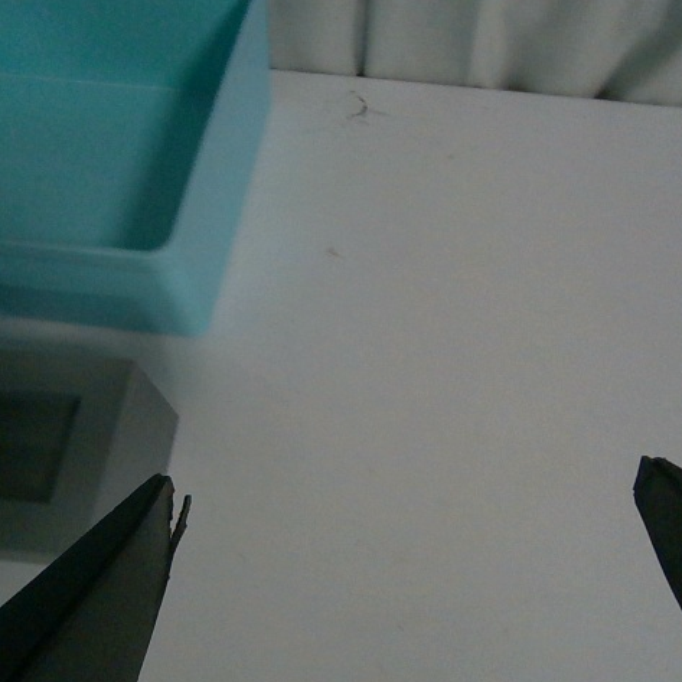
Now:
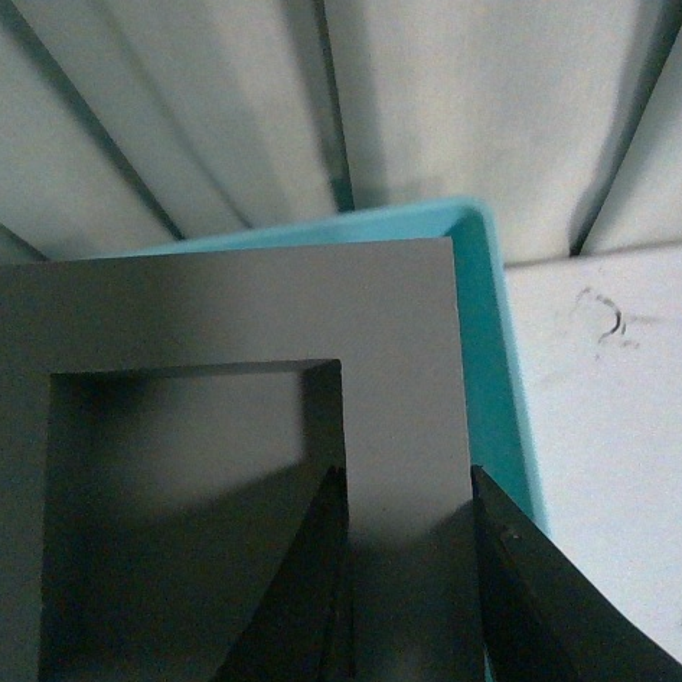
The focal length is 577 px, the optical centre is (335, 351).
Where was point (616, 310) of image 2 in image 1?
[364, 105]
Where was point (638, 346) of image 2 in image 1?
[368, 124]
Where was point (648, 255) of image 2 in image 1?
[397, 82]
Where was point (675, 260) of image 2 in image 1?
[412, 88]
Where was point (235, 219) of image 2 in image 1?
out of view
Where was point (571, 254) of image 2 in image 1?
[354, 73]
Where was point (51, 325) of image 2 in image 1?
out of view
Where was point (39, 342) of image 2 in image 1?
out of view
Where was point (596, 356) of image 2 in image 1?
[341, 125]
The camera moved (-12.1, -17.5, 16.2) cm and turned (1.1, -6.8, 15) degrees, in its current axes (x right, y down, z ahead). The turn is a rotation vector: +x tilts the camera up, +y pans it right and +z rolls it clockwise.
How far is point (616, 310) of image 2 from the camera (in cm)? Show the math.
In image 1: (364, 105)
Lens distortion: small
Corrected for the turn = (364, 105) rotated by (-1.1, 6.8, -15) degrees = (368, 108)
Shift in x = 368 - 616 = -248 px
Pixels from centre = 368 - 335 = 33 px
Depth = (focal length * move right - pixels from centre * move ahead) / shift = (577 * (-12.1) - 33 * 16.2) / (-248) = (-6981.7 - 534.6) / (-248) = -7516.3 / (-248) = 30.3 cm
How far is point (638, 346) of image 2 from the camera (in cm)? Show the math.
In image 1: (368, 124)
Lens distortion: small
Corrected for the turn = (368, 124) rotated by (-1.1, 6.8, -15) degrees = (377, 125)
Shift in x = 377 - 638 = -261 px
Pixels from centre = 377 - 335 = 42 px
Depth = (focal length * move right - pixels from centre * move ahead) / shift = (577 * (-12.1) - 42 * 16.2) / (-261) = (-6981.7 - 680.4) / (-261) = -7662.1 / (-261) = 29.4 cm
